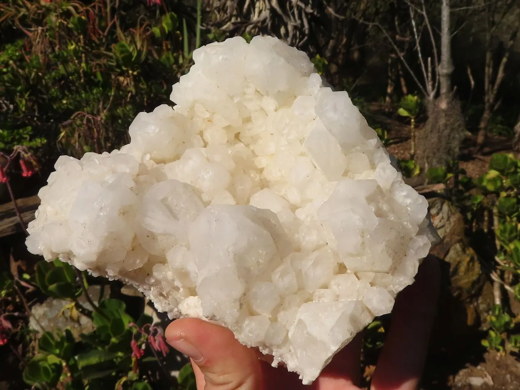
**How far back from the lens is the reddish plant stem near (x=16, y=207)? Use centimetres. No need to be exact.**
It's 83 centimetres away.

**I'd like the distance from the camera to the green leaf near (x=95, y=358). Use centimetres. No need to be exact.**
83 centimetres or so.

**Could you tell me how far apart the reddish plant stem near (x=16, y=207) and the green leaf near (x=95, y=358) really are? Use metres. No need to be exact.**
About 0.25 metres apart.

